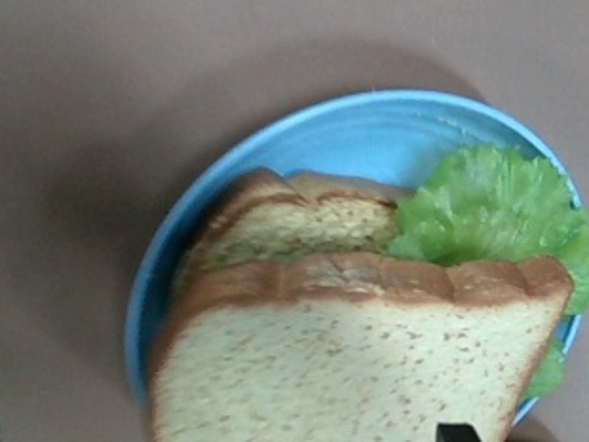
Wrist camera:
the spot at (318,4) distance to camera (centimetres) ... 25.3
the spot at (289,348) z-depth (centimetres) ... 24.1
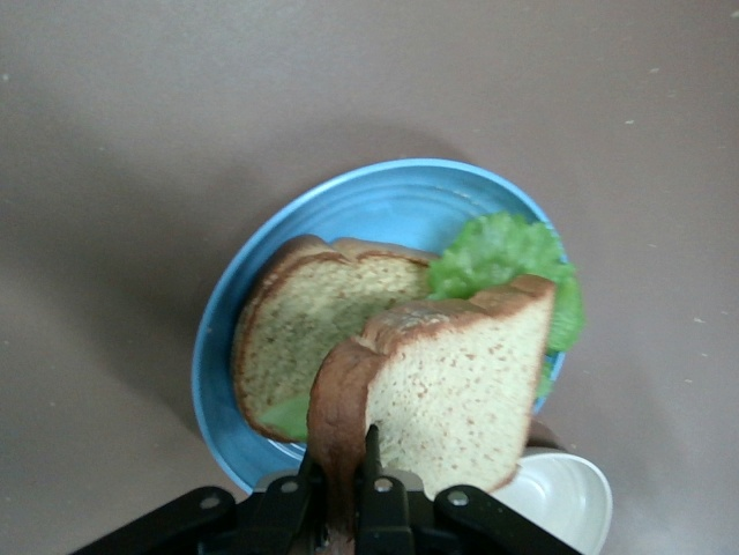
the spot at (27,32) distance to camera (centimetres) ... 15.1
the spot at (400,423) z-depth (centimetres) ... 15.7
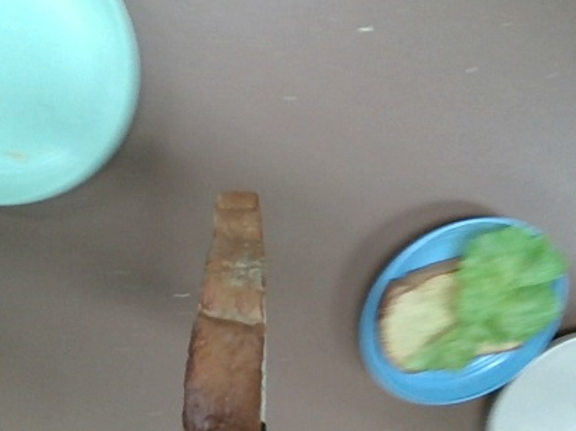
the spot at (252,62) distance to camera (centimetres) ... 42.4
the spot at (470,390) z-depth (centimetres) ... 54.2
